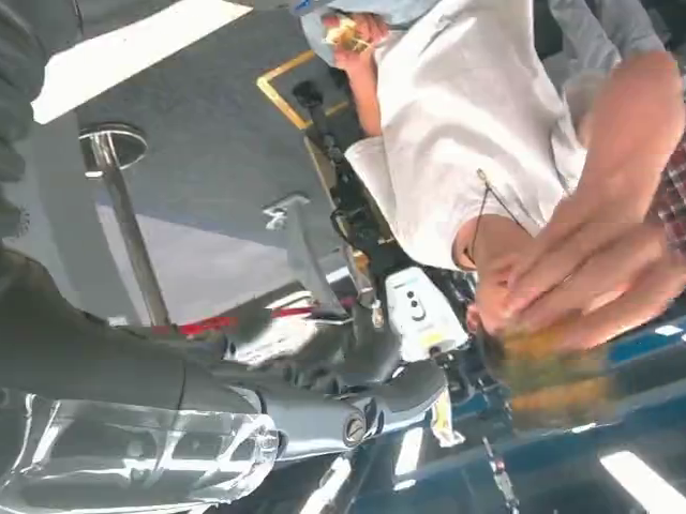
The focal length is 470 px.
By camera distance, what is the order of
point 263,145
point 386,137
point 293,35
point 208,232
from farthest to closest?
point 208,232
point 263,145
point 293,35
point 386,137

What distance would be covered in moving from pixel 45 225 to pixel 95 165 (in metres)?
0.82

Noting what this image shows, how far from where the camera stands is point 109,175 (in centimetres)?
190.4

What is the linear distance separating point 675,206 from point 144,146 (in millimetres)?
2249

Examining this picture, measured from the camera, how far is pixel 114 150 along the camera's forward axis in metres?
1.98

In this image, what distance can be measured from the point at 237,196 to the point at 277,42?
1.41 meters

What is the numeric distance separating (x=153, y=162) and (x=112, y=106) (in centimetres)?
51.0

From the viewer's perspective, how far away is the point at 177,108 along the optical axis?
2.02 meters

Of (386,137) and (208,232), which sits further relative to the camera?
(208,232)

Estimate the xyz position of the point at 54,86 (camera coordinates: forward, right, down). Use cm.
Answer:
(50.2, -31.9, -18.9)

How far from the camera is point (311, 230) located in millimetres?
4168

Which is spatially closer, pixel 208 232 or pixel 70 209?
pixel 70 209

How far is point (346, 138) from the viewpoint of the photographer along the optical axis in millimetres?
2507

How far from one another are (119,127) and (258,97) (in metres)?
0.64

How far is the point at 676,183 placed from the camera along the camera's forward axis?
6.027 feet

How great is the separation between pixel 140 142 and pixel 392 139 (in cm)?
147.4

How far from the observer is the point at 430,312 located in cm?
195.6

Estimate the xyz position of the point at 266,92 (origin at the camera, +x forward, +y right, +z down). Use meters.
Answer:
(2.132, -0.353, -0.758)

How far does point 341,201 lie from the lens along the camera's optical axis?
2240 millimetres

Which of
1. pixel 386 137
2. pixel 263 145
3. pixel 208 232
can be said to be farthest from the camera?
pixel 208 232

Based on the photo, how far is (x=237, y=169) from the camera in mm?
2776

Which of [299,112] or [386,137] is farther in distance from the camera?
[299,112]

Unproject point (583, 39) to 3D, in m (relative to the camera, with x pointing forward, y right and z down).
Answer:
(2.076, 1.072, -0.972)
